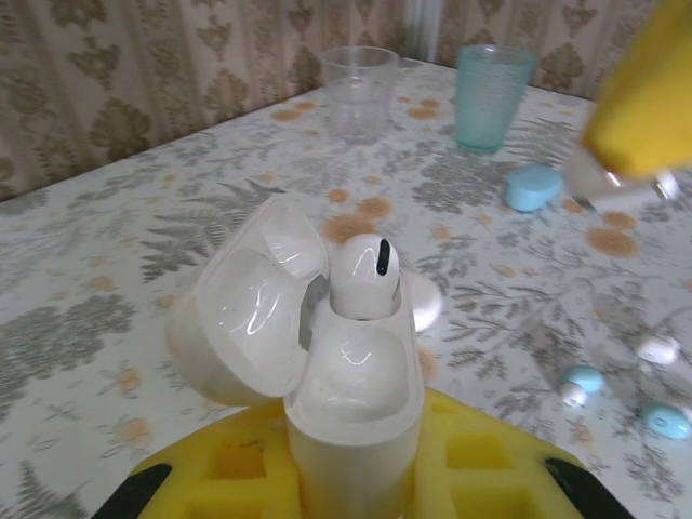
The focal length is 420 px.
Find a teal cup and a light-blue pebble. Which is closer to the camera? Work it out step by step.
Teal cup: at (492, 96), depth ≈ 42.9 cm
Light-blue pebble: at (532, 187), depth ≈ 37.1 cm
Compare the depths: 37.1 < 42.9
Answer: light-blue pebble
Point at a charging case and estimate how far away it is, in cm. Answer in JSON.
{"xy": [358, 400], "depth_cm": 6.2}
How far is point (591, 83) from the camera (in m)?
0.65
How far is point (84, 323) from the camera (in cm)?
27.8
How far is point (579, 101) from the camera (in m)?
0.61
